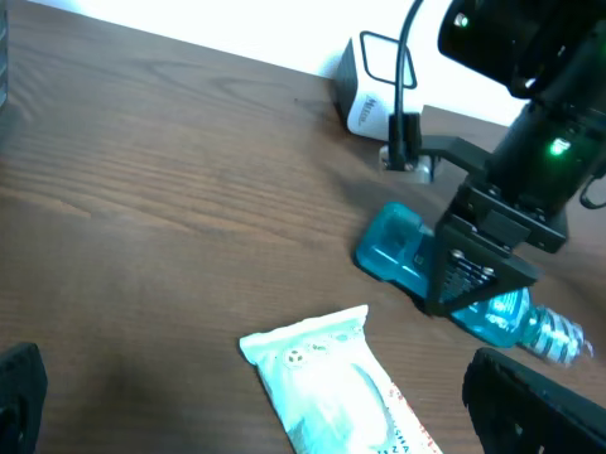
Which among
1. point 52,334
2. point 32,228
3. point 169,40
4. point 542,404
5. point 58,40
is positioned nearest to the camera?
point 542,404

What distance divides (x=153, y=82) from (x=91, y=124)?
0.356 feet

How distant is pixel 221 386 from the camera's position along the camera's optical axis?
0.227 metres

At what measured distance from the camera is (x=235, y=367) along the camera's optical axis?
238mm

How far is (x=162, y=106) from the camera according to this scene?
400mm

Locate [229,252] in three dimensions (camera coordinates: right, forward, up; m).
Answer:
(-0.055, 0.298, -0.019)

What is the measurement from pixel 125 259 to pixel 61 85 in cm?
21.9

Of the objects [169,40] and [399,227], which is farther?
[169,40]

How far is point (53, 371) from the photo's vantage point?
7.79 inches

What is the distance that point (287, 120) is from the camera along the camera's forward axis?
468mm

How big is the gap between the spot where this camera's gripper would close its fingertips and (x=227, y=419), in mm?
142

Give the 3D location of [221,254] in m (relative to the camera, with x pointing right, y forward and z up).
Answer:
(-0.060, 0.295, -0.020)

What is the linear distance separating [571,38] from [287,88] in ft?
1.096

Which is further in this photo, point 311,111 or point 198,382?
point 311,111

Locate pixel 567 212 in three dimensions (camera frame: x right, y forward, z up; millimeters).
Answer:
(339, 558, 19)

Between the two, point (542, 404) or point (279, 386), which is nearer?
point (542, 404)

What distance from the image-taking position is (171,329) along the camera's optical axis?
239 millimetres

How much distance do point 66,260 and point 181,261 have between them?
72 mm

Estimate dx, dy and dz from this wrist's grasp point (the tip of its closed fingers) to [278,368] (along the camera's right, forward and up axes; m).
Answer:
(-0.005, 0.136, -0.046)

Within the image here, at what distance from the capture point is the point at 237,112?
44.1 cm

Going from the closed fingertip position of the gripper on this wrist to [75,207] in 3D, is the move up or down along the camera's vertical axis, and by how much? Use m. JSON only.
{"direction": "up", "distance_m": 0.048}

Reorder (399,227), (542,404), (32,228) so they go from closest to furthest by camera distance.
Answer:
(542,404) → (32,228) → (399,227)

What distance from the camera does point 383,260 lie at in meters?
0.321

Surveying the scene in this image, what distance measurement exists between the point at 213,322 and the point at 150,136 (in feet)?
0.641

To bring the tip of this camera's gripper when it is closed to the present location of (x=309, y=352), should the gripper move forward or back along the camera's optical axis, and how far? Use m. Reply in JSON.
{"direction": "forward", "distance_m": 0.138}

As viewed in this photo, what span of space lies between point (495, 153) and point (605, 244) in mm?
345

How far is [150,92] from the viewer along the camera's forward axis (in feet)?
1.350
